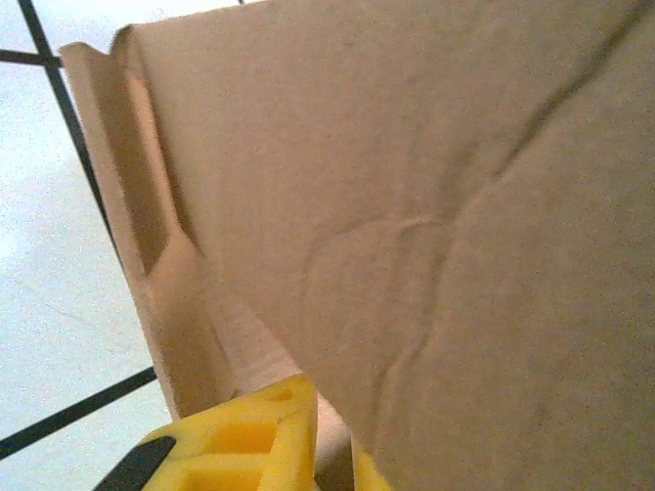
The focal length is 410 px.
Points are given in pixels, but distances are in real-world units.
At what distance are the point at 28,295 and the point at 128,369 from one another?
0.032m

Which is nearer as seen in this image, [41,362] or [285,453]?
[285,453]

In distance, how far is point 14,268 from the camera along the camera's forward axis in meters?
0.101

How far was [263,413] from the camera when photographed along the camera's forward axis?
0.073 metres

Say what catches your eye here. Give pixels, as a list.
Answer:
- cardboard wall (408,205)

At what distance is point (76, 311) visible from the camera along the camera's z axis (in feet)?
0.356

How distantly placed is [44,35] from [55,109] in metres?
0.025

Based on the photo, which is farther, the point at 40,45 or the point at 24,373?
the point at 40,45

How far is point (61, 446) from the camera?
9.7 cm

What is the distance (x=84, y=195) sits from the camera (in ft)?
0.390

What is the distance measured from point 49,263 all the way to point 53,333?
19 millimetres

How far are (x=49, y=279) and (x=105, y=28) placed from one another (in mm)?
92

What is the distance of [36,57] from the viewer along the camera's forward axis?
0.395 ft

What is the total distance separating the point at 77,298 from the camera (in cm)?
10.9

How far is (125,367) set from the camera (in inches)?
4.45

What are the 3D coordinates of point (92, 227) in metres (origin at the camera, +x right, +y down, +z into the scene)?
(-0.068, -0.006, 0.118)

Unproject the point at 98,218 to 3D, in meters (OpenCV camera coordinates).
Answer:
(-0.068, -0.009, 0.120)

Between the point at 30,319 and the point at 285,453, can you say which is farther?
the point at 30,319
